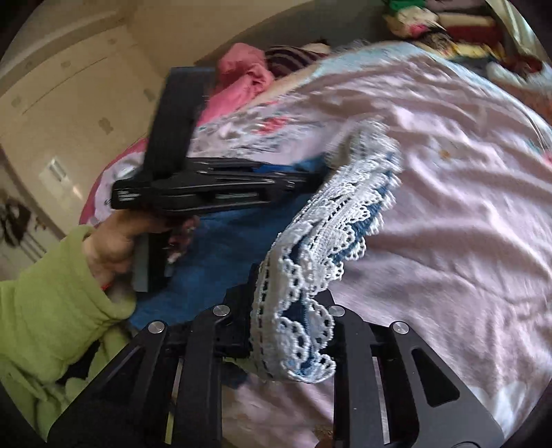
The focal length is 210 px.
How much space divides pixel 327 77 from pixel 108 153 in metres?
2.437

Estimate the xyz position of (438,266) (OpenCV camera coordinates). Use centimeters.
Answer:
(9.7, 2.8, 9.6)

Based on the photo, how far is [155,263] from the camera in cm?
17.8

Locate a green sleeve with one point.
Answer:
(45, 310)

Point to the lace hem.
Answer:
[310,261]

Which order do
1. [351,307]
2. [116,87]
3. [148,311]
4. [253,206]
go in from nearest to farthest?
1. [351,307]
2. [253,206]
3. [148,311]
4. [116,87]

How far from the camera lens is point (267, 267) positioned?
80 mm

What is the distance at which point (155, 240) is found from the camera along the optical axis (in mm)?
169

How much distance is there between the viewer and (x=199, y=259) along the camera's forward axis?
0.201 meters

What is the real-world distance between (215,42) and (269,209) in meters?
2.597

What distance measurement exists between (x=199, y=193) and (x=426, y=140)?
0.198m

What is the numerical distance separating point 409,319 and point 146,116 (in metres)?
3.030

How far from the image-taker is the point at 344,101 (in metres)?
0.306

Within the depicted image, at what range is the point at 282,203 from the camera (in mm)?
199

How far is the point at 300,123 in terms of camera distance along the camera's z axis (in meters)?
0.359

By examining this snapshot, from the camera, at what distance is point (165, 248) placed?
176 millimetres

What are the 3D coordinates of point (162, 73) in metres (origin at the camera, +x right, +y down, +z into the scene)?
(-1.599, -2.073, 2.161)

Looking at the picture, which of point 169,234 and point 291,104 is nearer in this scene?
point 169,234

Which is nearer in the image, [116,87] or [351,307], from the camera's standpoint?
[351,307]
